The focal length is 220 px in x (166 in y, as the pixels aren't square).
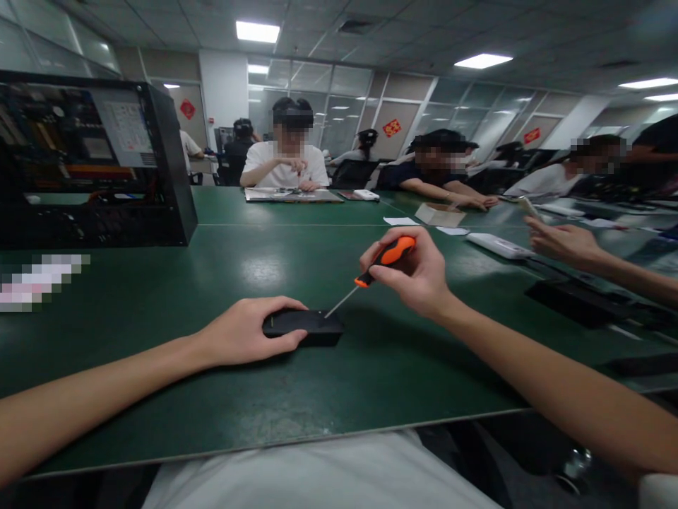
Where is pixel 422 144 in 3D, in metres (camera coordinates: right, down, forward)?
(0.435, -0.808, 1.390)

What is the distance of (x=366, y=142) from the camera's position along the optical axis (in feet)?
7.98

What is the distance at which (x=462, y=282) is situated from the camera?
574mm

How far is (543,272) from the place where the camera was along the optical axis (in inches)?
25.80

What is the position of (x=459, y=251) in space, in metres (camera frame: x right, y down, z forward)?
(0.319, -0.011, 0.721)

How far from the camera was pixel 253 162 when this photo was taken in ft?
3.41

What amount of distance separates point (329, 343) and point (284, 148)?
1.12 meters

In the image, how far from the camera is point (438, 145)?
1.37m

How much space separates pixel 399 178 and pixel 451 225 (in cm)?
77.8

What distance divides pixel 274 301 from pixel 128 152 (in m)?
0.43

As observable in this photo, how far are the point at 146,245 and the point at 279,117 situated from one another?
100.0cm

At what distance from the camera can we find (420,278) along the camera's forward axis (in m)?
0.24

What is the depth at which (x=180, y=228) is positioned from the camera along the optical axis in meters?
0.42

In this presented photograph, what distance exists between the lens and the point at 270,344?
0.23 meters

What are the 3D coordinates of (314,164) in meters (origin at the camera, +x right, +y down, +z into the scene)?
(-0.151, -0.694, 1.285)

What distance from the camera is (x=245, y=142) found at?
2071mm
